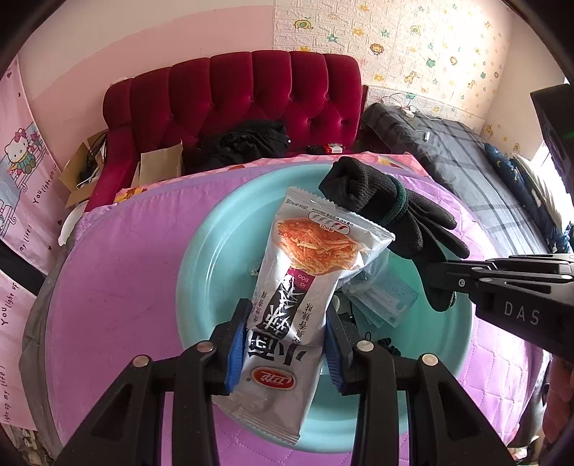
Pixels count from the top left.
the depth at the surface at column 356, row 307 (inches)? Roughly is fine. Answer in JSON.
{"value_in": 10}
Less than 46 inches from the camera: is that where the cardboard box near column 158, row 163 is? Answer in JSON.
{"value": true}
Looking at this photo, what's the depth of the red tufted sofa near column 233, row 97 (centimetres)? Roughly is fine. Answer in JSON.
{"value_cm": 77}
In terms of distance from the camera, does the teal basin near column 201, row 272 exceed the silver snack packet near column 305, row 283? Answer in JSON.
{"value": true}
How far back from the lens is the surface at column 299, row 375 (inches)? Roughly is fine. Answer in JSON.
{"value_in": 3}
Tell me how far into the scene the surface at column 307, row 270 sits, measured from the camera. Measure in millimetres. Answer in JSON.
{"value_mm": 110}
